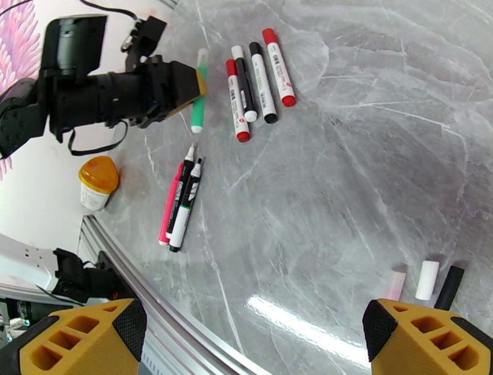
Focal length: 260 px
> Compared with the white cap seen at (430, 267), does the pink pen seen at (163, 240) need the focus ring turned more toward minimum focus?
no
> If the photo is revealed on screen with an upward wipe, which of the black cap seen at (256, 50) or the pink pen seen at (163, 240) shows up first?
the pink pen
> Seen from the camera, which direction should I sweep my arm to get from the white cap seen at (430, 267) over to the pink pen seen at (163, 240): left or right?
left
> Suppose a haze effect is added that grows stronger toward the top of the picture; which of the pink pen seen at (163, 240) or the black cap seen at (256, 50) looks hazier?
the black cap
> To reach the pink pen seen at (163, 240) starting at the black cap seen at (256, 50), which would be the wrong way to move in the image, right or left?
right
